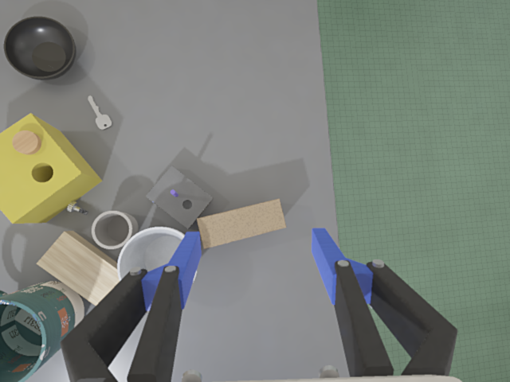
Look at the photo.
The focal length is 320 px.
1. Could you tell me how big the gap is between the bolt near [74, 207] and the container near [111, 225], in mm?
26 mm
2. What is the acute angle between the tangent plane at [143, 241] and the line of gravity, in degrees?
13 degrees
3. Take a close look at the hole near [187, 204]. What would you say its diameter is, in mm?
12 mm
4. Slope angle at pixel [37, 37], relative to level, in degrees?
34 degrees
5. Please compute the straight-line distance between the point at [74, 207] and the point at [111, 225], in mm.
51 mm
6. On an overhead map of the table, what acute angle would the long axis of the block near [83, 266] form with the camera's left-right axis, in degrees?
37 degrees
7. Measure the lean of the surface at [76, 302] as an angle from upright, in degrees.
2 degrees
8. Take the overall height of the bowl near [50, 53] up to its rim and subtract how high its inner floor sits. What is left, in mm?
24 mm
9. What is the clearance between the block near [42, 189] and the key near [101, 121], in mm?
41 mm
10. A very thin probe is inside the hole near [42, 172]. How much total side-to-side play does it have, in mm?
22 mm
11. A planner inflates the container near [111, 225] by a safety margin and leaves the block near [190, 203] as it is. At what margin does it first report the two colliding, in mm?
31 mm
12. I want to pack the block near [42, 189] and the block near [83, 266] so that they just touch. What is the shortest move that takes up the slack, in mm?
29 mm
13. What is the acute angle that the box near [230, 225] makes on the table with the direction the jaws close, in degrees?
12 degrees
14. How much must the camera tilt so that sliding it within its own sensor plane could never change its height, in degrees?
10 degrees
